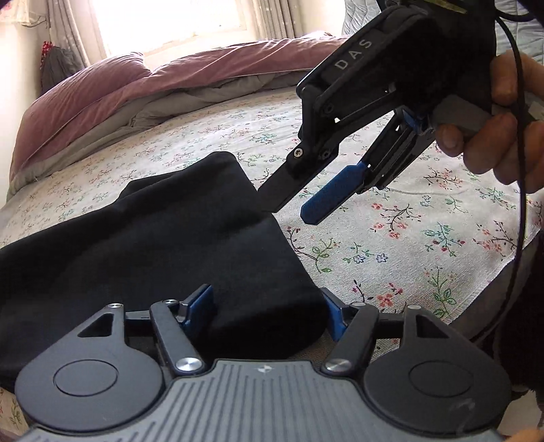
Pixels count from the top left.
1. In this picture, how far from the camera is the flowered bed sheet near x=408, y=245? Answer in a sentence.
It's about 17.5 cm away.
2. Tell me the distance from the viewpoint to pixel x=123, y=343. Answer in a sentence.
It's roughly 6.4 cm from the lens.
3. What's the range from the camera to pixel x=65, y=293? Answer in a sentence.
The camera is 17.8 cm from pixel x=65, y=293.
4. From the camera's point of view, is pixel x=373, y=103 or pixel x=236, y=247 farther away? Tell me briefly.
Pixel x=236, y=247.
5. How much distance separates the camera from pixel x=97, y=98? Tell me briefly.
About 64.7 cm.
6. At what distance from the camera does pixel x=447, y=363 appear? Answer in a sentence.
That's 5.1 cm.
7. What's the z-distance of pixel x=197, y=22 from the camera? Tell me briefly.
184.9 cm from the camera.
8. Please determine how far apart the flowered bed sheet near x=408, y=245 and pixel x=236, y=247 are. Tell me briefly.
roughly 13.2 cm
